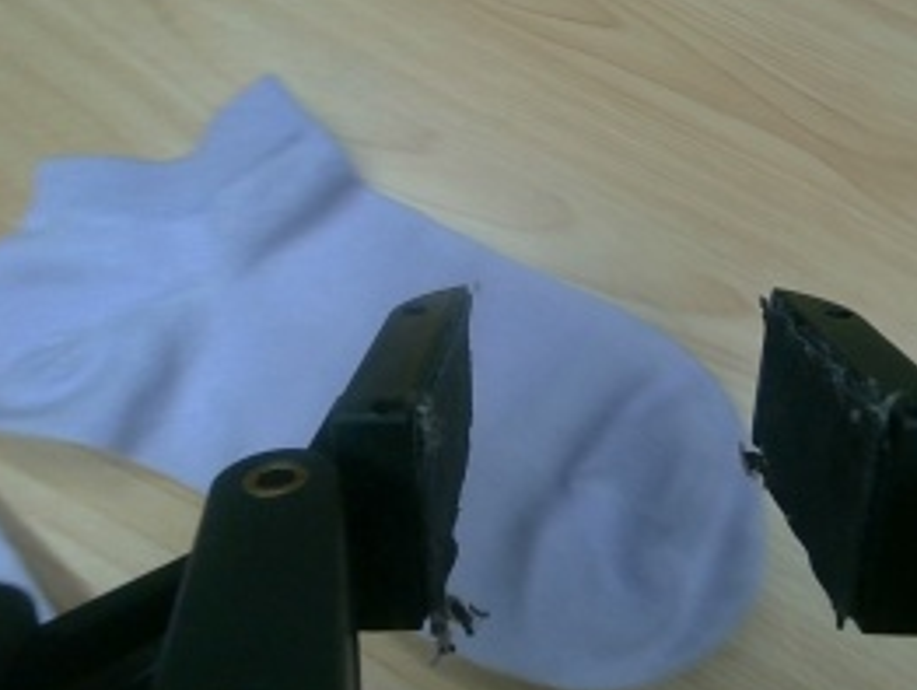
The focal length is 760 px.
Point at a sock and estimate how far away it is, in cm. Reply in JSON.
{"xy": [194, 281], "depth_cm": 18.2}
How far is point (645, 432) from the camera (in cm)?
17.8
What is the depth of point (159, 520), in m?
0.16
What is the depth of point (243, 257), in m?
0.18
